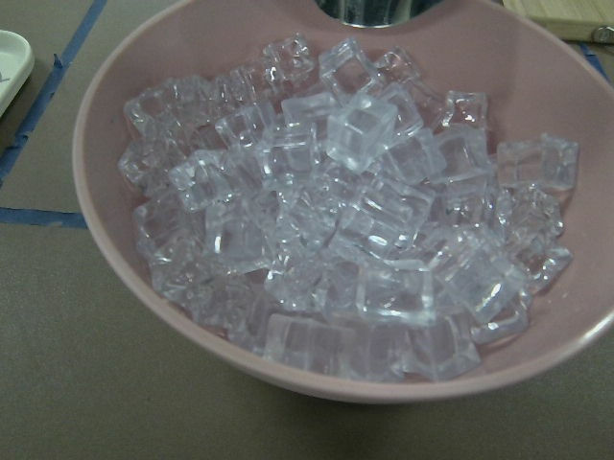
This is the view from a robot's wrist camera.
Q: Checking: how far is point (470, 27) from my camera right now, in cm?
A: Approx. 21.6cm.
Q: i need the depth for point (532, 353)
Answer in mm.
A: Approx. 127mm.
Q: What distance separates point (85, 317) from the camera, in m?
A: Approx. 0.214m.
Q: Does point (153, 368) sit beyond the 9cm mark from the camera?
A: Yes.
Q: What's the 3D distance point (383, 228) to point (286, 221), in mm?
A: Approx. 39mm.
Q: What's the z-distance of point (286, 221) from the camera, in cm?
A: Approx. 17.8cm.
